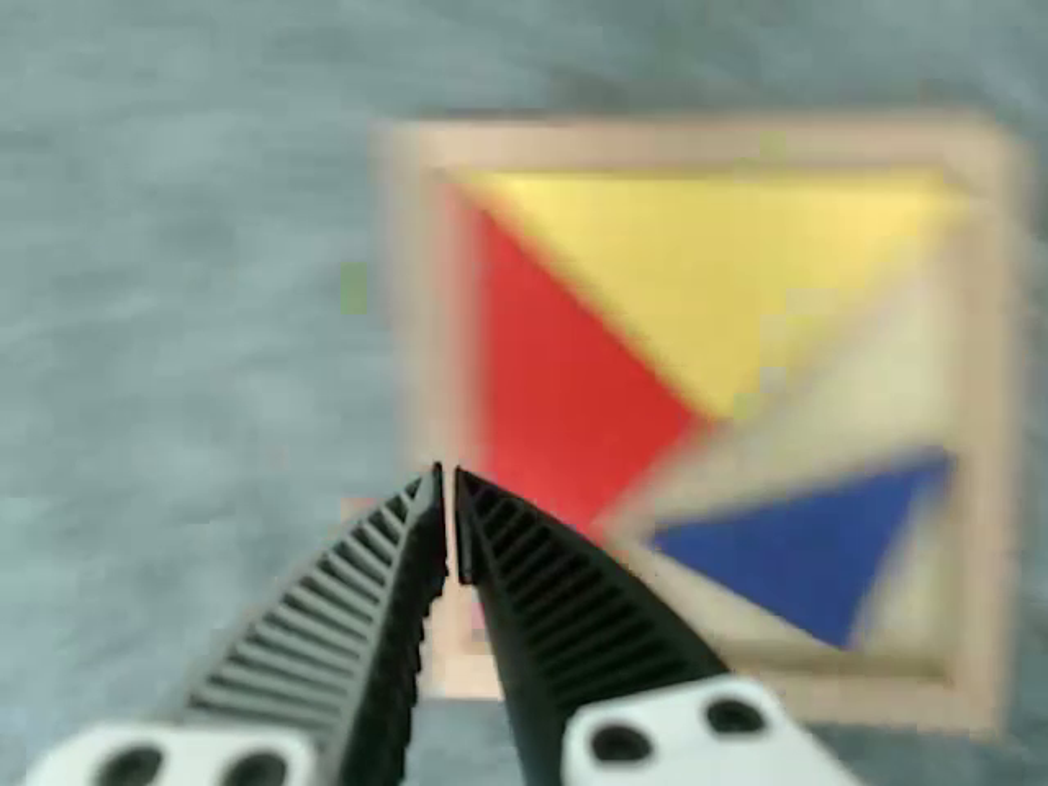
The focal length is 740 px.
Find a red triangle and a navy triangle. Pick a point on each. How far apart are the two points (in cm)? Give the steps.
Red triangle: pixel (555, 410), depth: about 15.5 cm
Navy triangle: pixel (804, 542), depth: about 16.3 cm
Offset across the image: about 6.2 cm
Depth offset = 16.3 - 15.5 = 0.8 cm
Straight-line distance = sqrt(offset across the image^2 + depth offset^2) = sqrt(6.2^2 + 0.8^2) = 6.3 cm
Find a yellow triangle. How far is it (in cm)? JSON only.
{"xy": [706, 264], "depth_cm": 15.1}
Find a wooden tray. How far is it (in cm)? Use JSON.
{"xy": [688, 141], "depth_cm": 14.9}
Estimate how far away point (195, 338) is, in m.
0.167
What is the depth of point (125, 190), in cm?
16.5
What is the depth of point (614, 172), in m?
0.151
